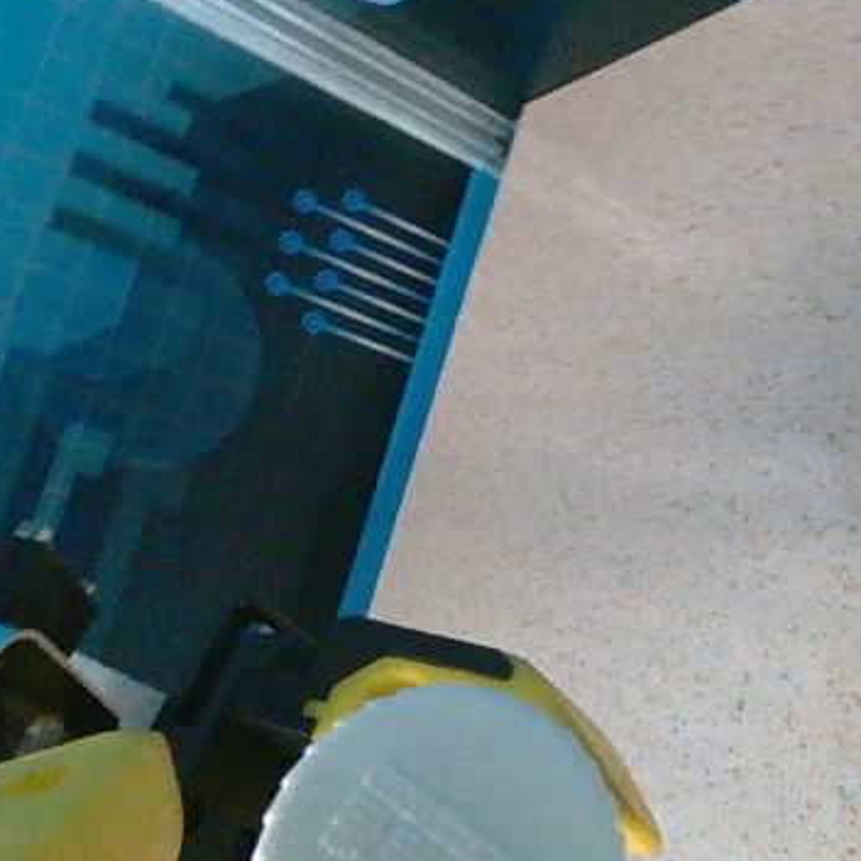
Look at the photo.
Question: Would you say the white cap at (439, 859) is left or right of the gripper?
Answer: left

